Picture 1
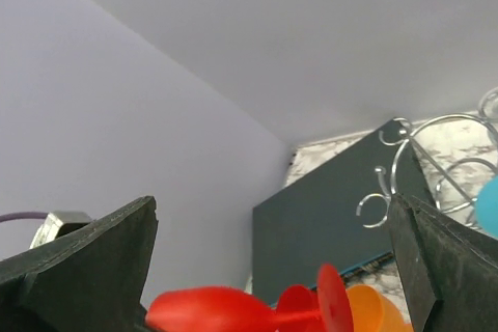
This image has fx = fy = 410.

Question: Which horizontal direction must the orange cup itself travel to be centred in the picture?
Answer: Left.

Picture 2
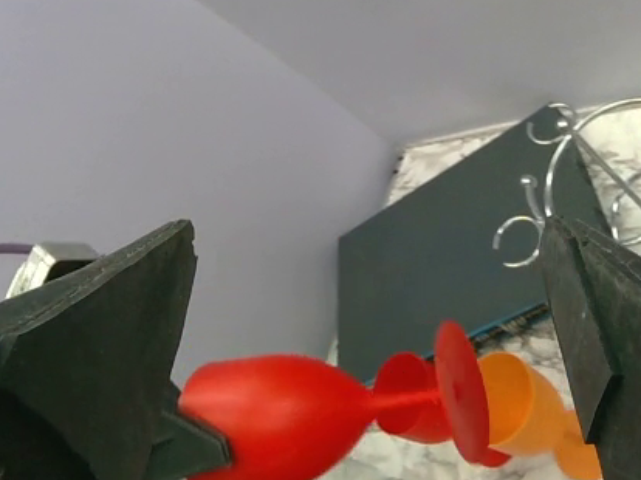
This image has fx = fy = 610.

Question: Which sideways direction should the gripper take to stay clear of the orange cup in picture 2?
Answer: Left.

